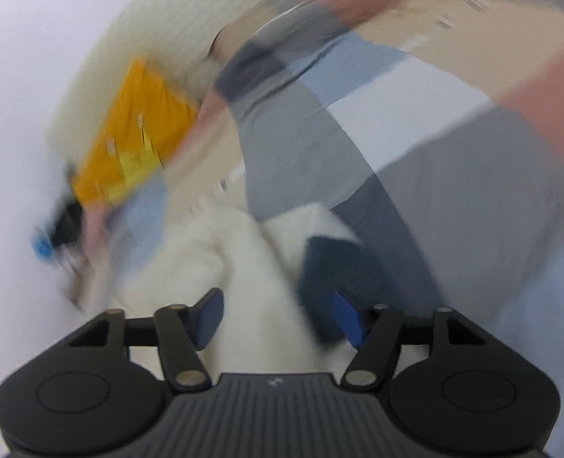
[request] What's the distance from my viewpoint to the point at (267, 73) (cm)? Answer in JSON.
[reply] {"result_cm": 58.0}
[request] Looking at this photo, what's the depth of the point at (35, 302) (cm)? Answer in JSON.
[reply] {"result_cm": 99.7}
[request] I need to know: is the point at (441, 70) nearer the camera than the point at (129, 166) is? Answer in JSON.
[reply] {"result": true}
